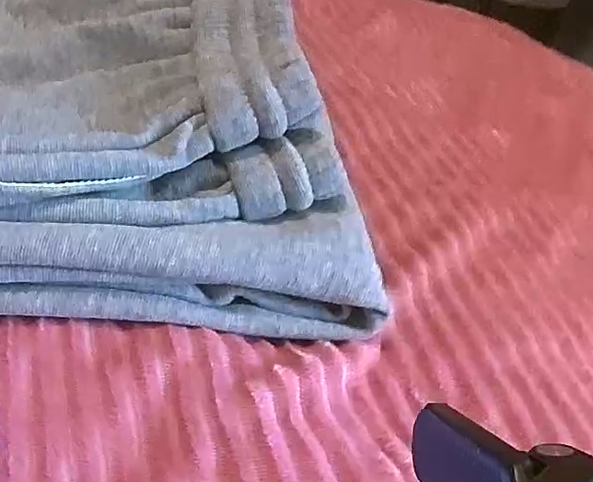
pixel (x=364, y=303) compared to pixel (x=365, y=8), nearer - pixel (x=364, y=303)
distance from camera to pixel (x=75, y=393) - 9.5 inches
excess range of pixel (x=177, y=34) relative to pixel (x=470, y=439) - 8.8 inches
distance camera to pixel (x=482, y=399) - 11.2 inches
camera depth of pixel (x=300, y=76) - 11.5 inches
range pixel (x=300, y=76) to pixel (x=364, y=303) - 4.0 inches
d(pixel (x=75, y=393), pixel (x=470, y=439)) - 6.7 inches
